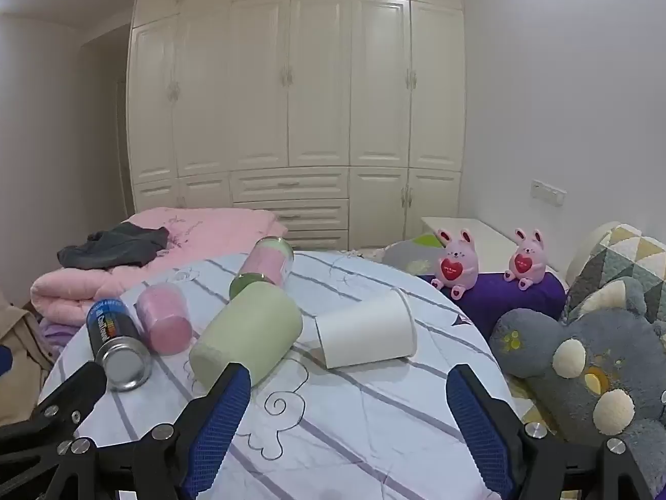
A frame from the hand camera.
- Suppose the pink cup near (162, 309) and a cup placed at the exact middle of the image trade positions. Which way does the cup travel, left or right?
- left
- From the camera's view, which side of the pink cup near (162, 309) should I push, right or left, to slide it away from the white paper cup near (376, 330)?
- right
